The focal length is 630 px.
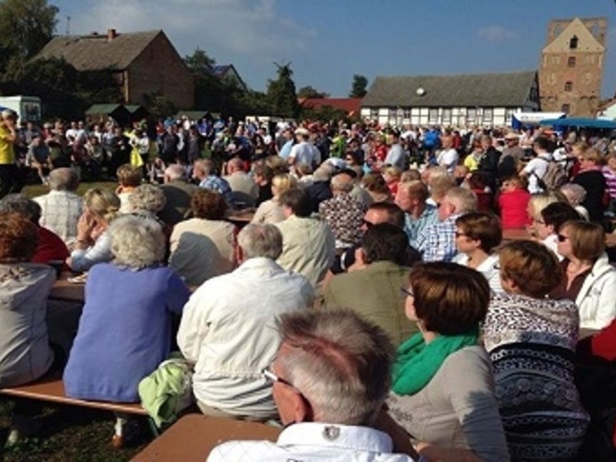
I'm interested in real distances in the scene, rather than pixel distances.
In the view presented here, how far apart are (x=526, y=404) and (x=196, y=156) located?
58.9ft

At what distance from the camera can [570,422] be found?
256 centimetres

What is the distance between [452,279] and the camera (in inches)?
96.9

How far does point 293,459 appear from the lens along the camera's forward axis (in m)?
1.42

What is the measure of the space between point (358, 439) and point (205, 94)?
61.0 metres

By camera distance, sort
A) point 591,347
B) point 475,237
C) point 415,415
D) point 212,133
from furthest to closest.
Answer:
point 212,133
point 475,237
point 591,347
point 415,415

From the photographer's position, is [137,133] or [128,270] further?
[137,133]

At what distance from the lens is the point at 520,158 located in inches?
475

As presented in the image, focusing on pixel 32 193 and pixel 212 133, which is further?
pixel 212 133

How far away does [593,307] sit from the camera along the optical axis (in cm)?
390

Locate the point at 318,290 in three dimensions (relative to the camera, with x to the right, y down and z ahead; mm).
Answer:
(80, 436, 4593)

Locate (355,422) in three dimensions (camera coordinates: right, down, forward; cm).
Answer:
(11, 45, 148)

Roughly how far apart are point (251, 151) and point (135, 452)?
18.2 metres

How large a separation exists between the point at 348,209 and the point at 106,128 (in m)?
15.9

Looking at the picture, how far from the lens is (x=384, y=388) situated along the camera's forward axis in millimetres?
1543

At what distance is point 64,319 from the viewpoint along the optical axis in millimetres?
4240

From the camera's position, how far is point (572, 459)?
8.71ft

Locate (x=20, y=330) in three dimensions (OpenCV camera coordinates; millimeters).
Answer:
(-1647, 572, 3627)

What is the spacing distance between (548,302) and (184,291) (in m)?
1.94

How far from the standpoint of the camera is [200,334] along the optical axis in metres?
3.27

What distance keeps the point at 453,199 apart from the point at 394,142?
15.2 m

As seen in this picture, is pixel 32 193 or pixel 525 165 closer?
pixel 525 165

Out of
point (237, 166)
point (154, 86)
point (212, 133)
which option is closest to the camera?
point (237, 166)
